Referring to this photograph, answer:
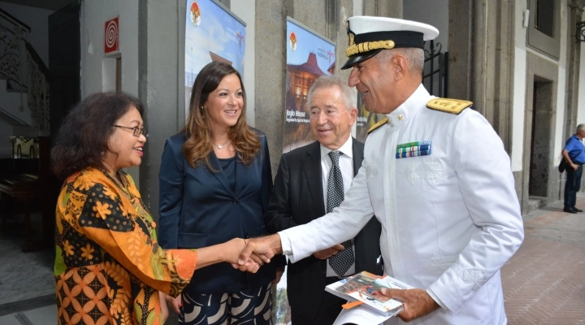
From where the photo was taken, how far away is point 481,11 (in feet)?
25.7

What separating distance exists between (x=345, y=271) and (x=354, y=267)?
0.17ft

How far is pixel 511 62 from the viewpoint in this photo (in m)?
8.77

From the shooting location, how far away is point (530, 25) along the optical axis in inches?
378

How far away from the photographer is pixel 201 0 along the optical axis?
2.82 metres

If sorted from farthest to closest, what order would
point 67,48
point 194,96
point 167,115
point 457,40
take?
point 457,40 > point 67,48 > point 167,115 > point 194,96

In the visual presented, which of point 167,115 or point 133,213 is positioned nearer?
point 133,213

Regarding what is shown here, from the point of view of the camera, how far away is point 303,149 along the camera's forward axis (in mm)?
2453

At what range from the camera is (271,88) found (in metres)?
3.85

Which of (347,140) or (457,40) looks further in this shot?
(457,40)

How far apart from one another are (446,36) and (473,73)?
1.22 metres

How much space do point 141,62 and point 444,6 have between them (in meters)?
7.55

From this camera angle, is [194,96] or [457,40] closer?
[194,96]

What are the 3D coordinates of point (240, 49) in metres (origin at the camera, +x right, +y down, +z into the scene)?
(-0.42, -0.90, 3.35)

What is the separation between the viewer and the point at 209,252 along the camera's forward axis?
1937mm

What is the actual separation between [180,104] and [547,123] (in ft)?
35.6

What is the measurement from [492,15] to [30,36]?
39.4ft

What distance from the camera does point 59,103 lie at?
18.5 feet

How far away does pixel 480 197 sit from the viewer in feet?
4.55

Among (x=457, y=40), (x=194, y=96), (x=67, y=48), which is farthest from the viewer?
(x=457, y=40)

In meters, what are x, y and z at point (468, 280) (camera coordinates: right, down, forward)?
(0.59, 0.39, 1.40)

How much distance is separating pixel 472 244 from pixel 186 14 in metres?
2.25

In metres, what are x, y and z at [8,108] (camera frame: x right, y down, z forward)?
(-7.42, -1.41, 11.00)
